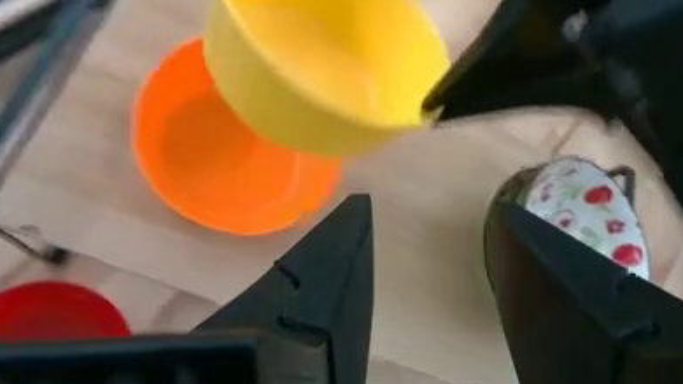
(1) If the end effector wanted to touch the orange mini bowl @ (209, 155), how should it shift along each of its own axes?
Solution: Measured from the fingertips in the tool frame, the orange mini bowl @ (209, 155) lies 11.5 centimetres to the left, 7.3 centimetres down and 20.7 centimetres forward.
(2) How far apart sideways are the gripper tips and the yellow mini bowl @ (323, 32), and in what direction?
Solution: For the fingers to line up with the yellow mini bowl @ (323, 32), the hand should shift 4.5 centimetres to the left.
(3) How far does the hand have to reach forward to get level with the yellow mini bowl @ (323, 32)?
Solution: Ignoring sideways offset, the yellow mini bowl @ (323, 32) is ahead of the fingertips along the gripper's pointing direction by 20.2 centimetres.
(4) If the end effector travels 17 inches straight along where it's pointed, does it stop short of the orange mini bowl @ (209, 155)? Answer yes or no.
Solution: No
